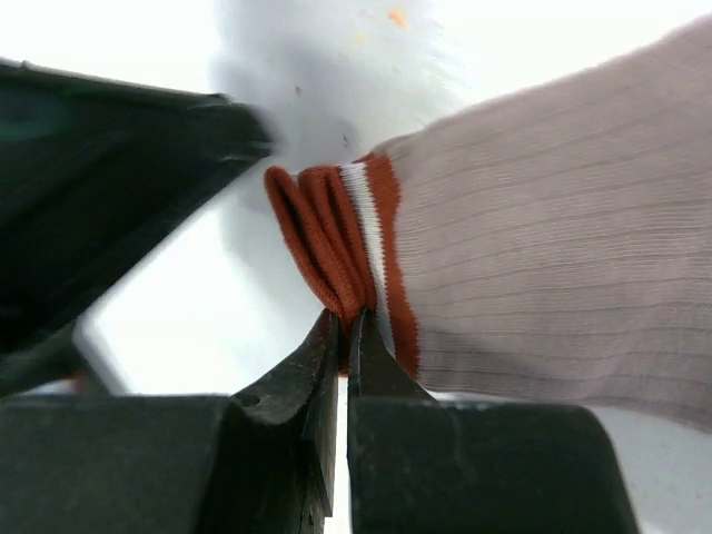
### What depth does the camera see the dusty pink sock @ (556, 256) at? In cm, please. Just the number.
10.4

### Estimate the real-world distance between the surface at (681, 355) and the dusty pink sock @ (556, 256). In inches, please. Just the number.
1.3

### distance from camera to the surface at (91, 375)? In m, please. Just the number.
0.394

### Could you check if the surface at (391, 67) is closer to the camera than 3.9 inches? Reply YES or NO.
NO

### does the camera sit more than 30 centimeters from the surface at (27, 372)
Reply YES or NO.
YES

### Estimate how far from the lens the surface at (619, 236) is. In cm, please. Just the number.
9.6

